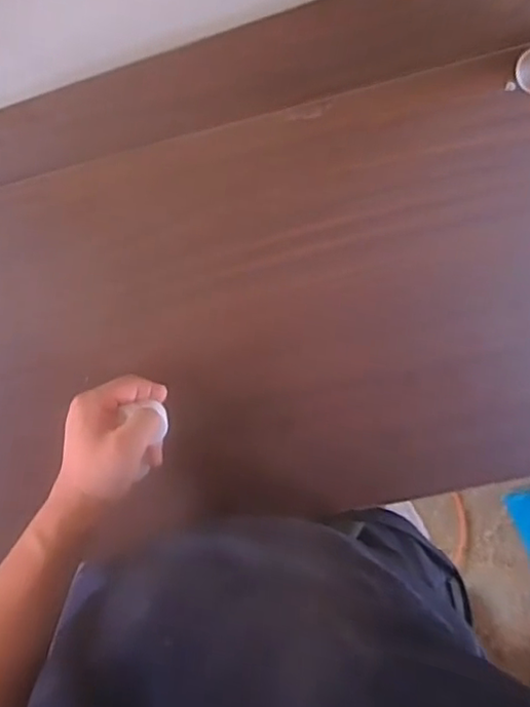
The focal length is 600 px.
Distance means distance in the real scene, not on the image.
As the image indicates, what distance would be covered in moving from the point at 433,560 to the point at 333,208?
1.023 feet

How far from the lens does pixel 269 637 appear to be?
33.0 cm

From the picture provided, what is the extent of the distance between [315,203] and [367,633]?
310mm

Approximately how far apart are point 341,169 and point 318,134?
0.114ft

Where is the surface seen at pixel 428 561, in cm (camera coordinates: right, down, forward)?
(13.0, 16.3, 56.9)

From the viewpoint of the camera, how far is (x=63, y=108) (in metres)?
0.47

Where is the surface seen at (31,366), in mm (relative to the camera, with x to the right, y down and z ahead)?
(-214, 6, 529)

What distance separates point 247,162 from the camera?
475mm

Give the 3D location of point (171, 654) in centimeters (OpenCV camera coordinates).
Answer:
(-5.2, 14.7, 33.5)

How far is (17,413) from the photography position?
0.54 metres

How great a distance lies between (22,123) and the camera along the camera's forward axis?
47.3 centimetres

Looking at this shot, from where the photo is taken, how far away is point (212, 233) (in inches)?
19.56

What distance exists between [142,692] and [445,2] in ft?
1.66

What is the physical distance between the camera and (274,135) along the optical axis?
46.6cm

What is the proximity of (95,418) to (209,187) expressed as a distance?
0.21 metres

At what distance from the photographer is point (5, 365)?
0.53 metres

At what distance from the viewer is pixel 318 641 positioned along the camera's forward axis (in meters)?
0.32
